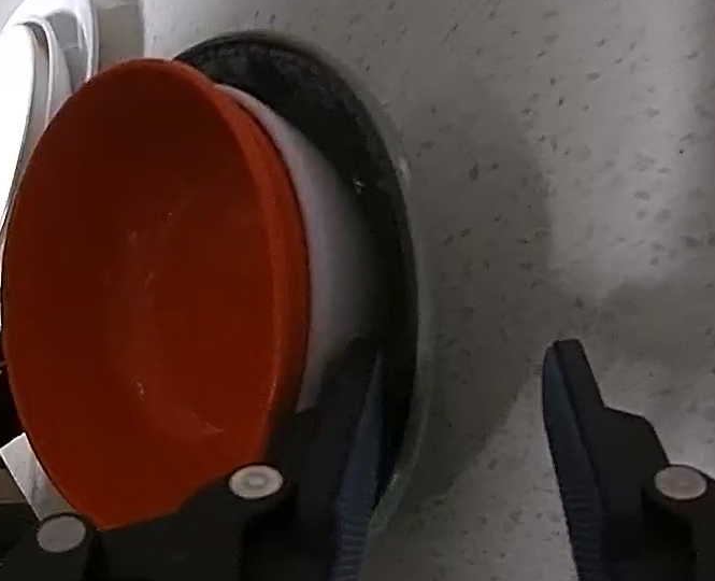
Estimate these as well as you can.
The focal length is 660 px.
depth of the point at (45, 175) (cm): 16.8
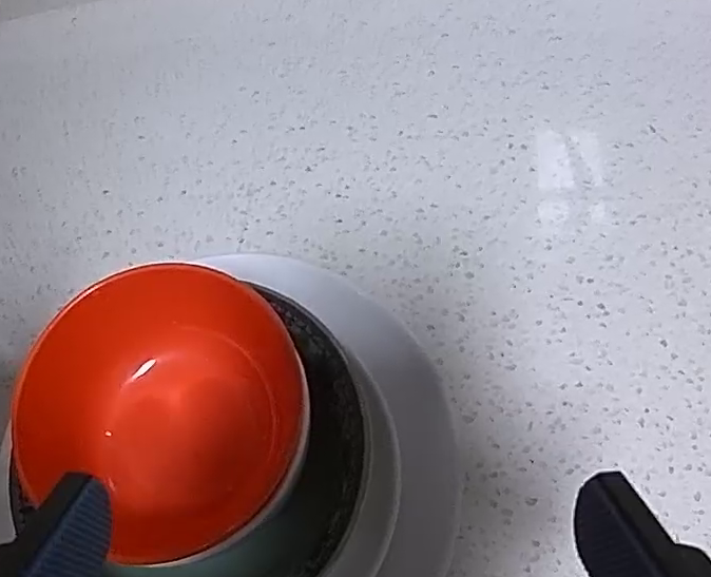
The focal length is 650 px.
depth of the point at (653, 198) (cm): 31.0
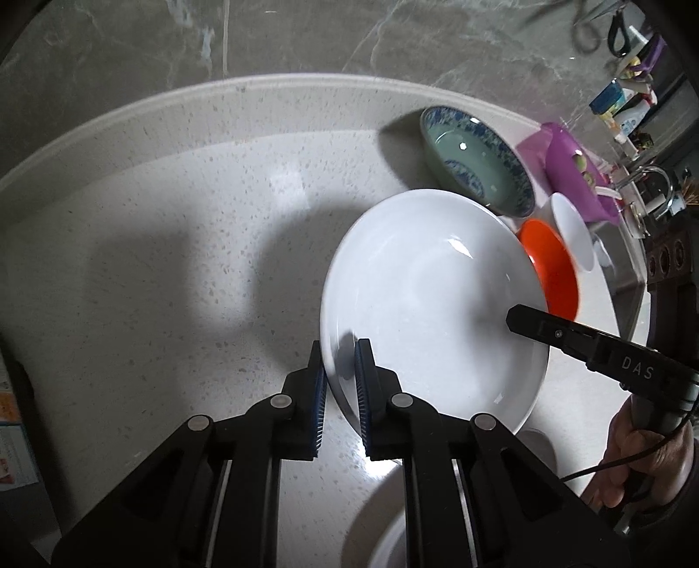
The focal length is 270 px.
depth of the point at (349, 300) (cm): 14.2
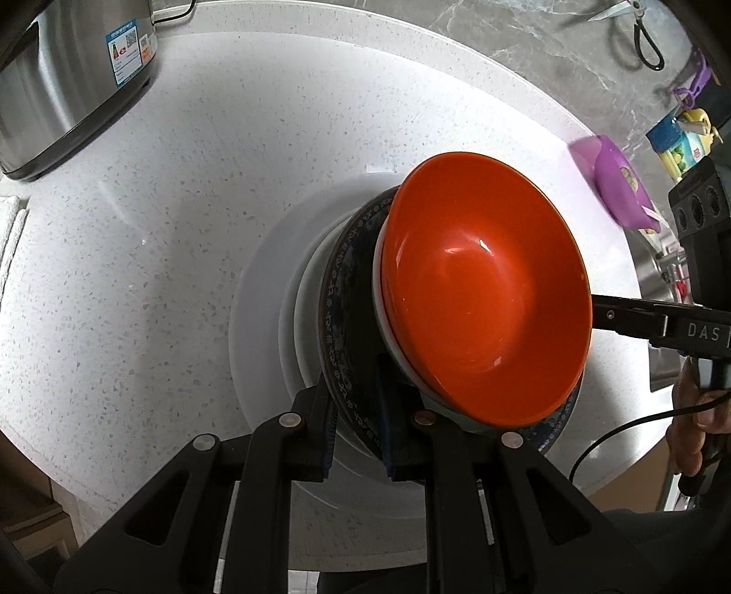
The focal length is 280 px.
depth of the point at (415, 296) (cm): 11.9
